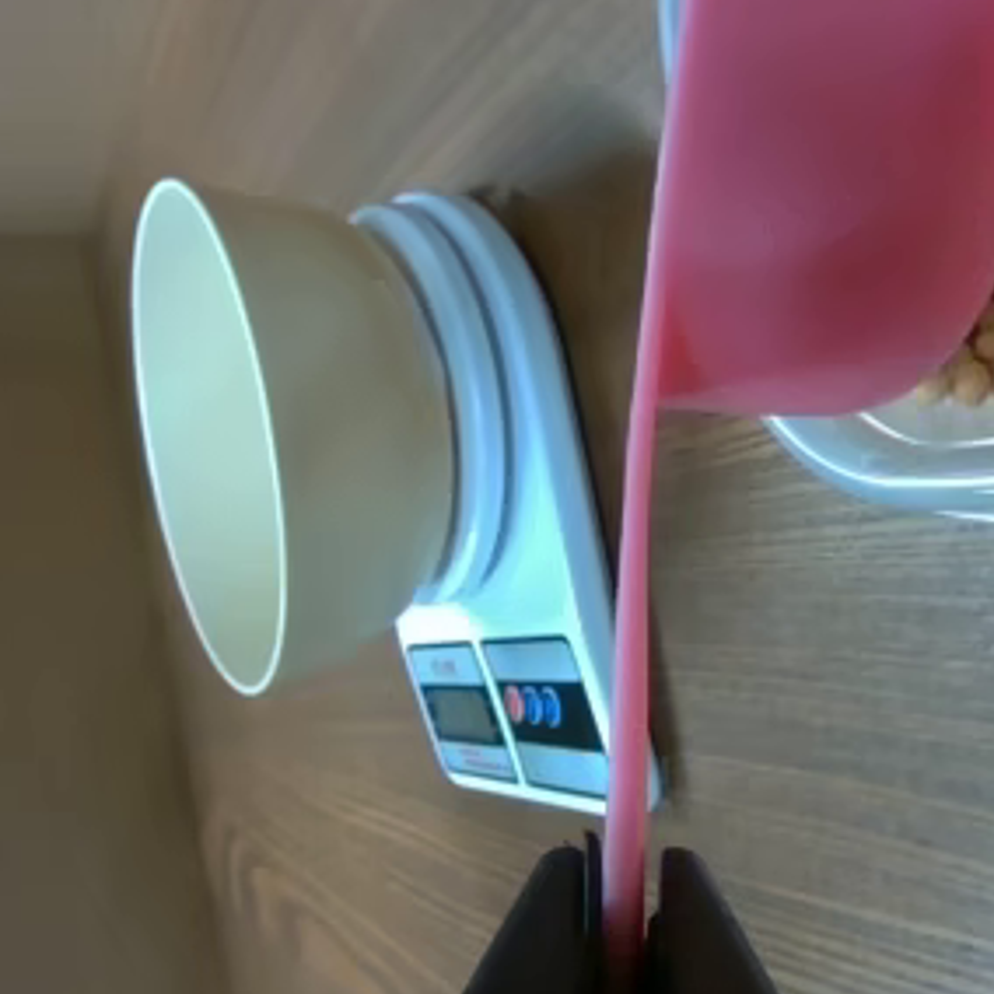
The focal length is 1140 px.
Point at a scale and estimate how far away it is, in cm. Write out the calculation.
Location: (509, 617)
Edges: (458, 199), (523, 797)
Apparent span = sqrt((523 - 458)^2 + (797 - 199)^2) = 602 px
Actual span ≈ 21.0 cm
Depth = focal length * actual span / apparent span = 1140 * 21.0 / 602 = 39.8 cm
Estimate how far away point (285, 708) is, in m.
0.730
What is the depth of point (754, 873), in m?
0.323
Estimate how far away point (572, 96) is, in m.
0.341
